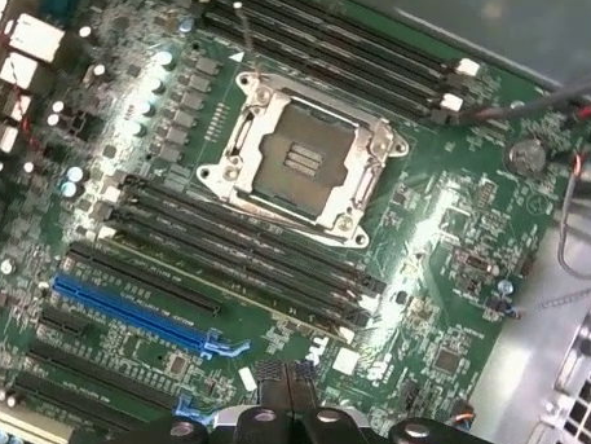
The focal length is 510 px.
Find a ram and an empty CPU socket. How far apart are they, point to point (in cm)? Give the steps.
Ram: pixel (229, 275), depth ≈ 28.6 cm
Empty CPU socket: pixel (292, 157), depth ≈ 28.4 cm
Offset in the image plane ≈ 7.5 cm
Depth offset = 28.6 - 28.4 = 0.2 cm
Total distance = √(offset in the image plane² + depth offset²) = √(7.5² + 0.2²) = 7.5 cm
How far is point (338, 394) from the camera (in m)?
0.291
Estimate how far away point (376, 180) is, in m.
0.281
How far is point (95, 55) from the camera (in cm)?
28.3
